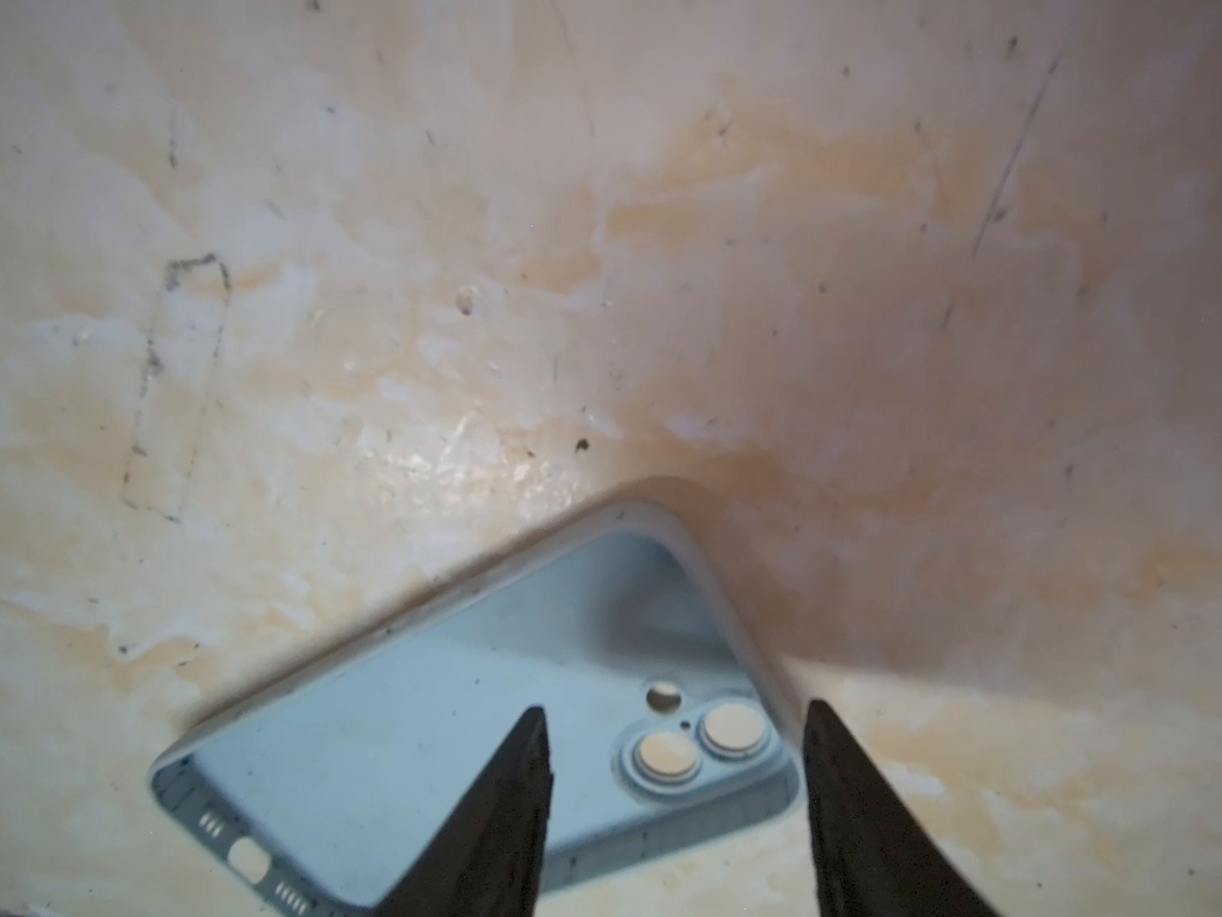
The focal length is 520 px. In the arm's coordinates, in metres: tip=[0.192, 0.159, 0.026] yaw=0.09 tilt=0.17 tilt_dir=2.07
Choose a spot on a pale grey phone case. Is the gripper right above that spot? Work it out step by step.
Pale grey phone case: pixel (333, 769)
Where the gripper would land: (670, 676)
Gap right in the image ≈ -0.085 m
Gap up in the image ≈ -0.034 m
Image right, in the arm's axes = (cos(yaw), sin(yaw)) = (cos(0.09), sin(0.09)) = (0.996, 0.090)
Image up, in the arm's axes = (-sin(yaw), cos(yaw)) = (-0.090, 0.996)
Move = gap right × image right + gap up × image up = -0.085 × (0.996, 0.090) + (-0.034) × (-0.090, 0.996) = (-0.082, -0.042) m
Target = tip + move = (0.192, 0.159) + (-0.082, -0.042) = (0.110, 0.117) m
Distance to move = √((-0.082)² + (-0.042)²) = 0.092 m
Lined up (within 0.02 m)? 0.092 ≥ 0.02, so no
